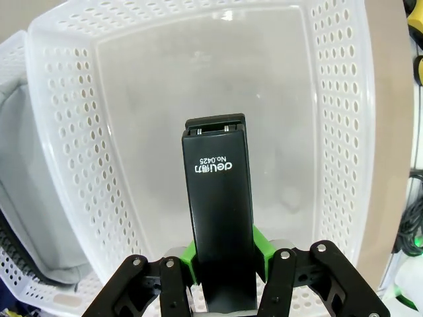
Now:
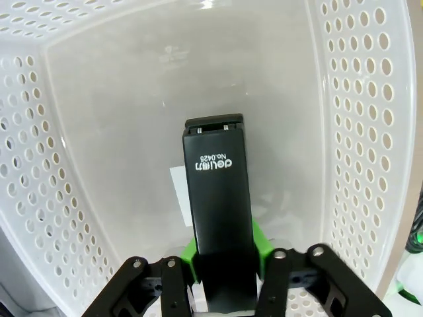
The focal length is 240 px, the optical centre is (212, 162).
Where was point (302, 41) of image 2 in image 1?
[298, 52]
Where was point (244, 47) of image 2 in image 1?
[253, 55]
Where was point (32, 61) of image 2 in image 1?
[86, 54]
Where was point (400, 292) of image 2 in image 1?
[397, 297]
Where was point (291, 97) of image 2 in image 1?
[288, 94]
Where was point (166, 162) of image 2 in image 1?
hidden
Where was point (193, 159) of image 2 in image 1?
moved
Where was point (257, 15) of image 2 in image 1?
[264, 31]
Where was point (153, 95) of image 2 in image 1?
[182, 87]
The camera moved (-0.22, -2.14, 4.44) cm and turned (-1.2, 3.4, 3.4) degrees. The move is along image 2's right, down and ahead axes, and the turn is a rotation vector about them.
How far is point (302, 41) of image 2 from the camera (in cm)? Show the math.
Match in image 1: (298, 52)
Lens distortion: too large to triangulate
Depth ≈ 13.0 cm
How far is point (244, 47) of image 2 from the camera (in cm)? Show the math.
Match in image 1: (253, 55)
Lens distortion: too large to triangulate
Depth ≈ 13.2 cm
